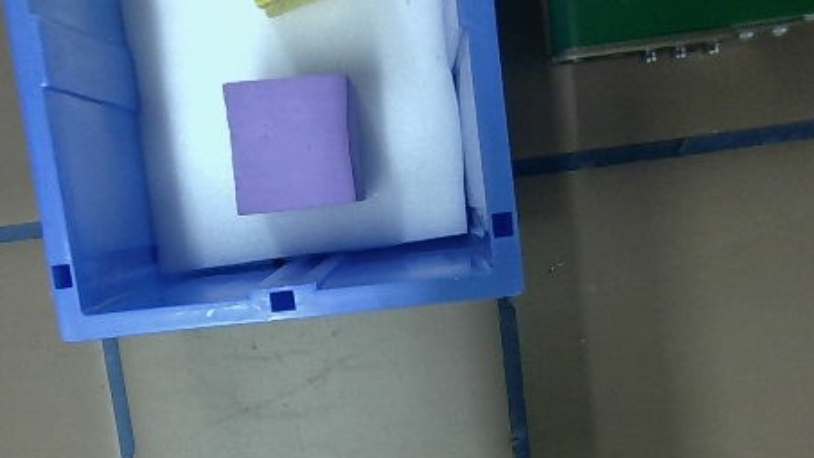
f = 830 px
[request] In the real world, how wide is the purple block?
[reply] 59mm.
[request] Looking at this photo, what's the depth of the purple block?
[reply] 400mm.
